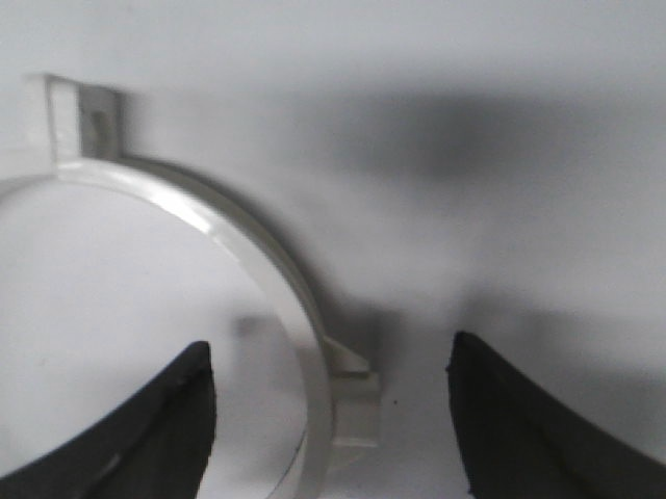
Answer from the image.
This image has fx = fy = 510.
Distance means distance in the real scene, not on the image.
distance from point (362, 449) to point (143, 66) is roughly 110 millimeters
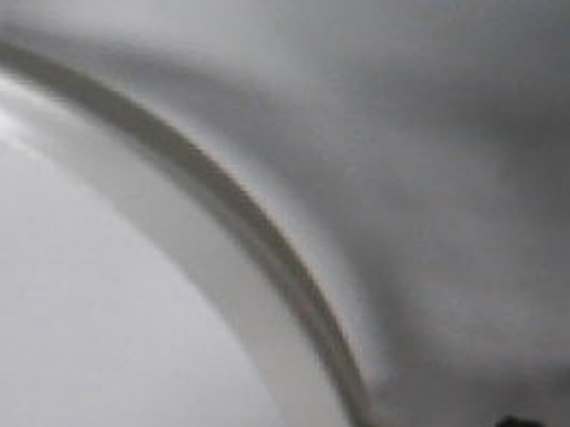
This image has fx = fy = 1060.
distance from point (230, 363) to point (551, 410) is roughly 43 millimeters
